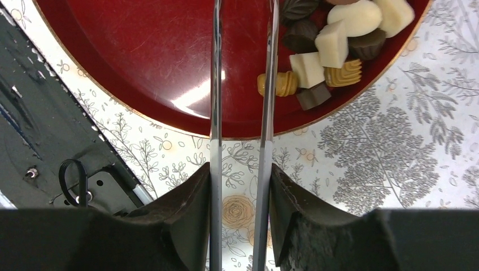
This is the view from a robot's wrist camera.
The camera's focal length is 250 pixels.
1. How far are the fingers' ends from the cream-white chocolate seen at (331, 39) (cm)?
about 11.2 cm
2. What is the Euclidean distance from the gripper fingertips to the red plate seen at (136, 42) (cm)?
about 14.1 cm
